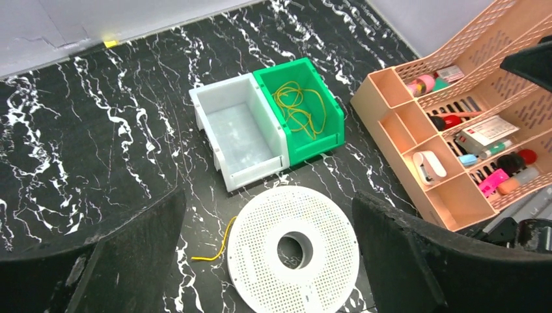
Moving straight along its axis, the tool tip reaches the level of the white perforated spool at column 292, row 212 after 13.6 centimeters.
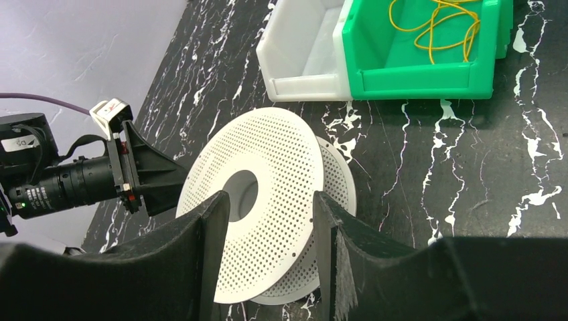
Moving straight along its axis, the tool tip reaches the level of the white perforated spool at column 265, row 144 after 12.2 centimeters.
